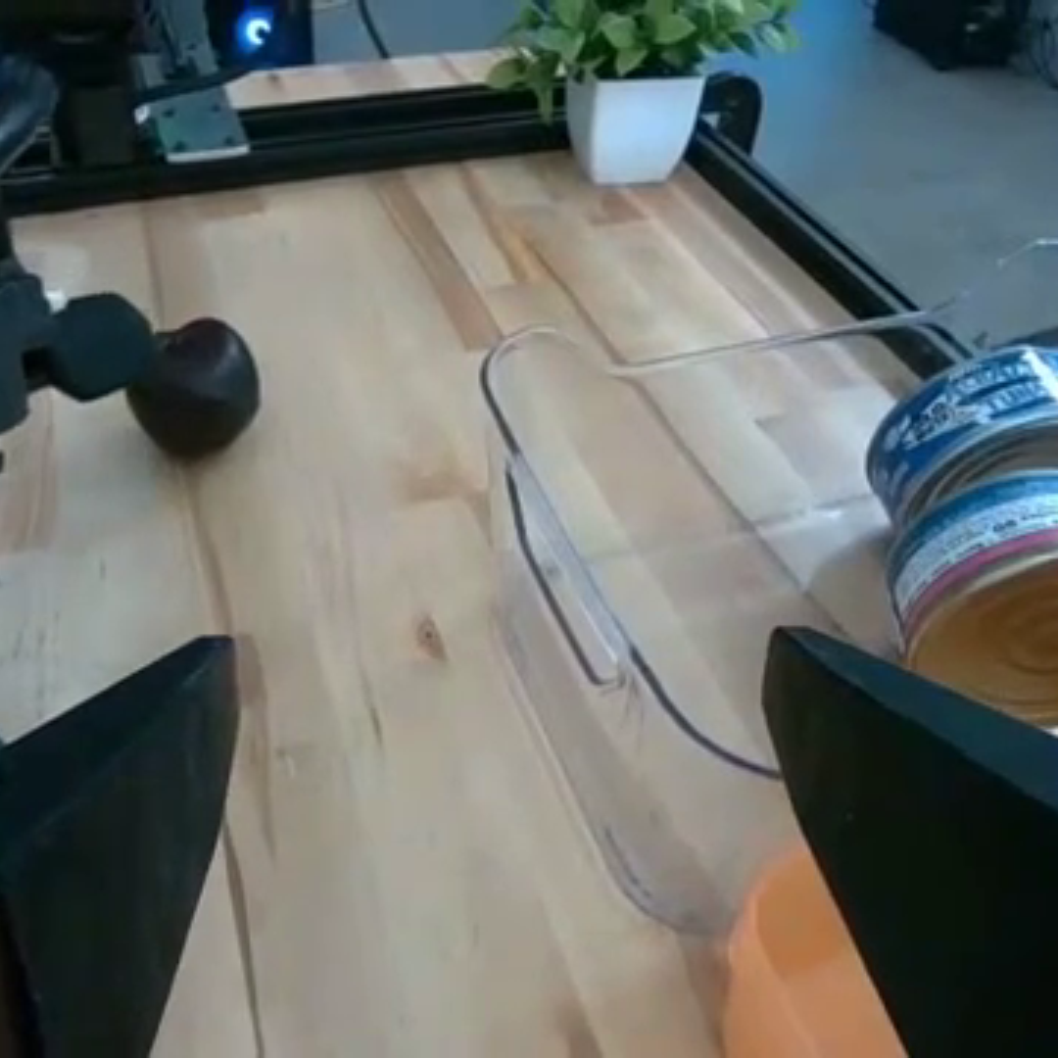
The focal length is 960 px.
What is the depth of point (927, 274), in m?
2.183
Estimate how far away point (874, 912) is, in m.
0.087
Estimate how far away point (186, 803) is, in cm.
8.9
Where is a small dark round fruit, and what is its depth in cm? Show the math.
Pixel: (192, 395)
Edge pixels: (149, 434), (243, 341)
Size in pixels = sqrt((243 - 149)**2 + (434 - 341)**2) = 132 px
Actual size ~ 5.4 cm
Depth = focal length * actual size / size in pixels = 960 * 5.4 / 132 = 39.3 cm
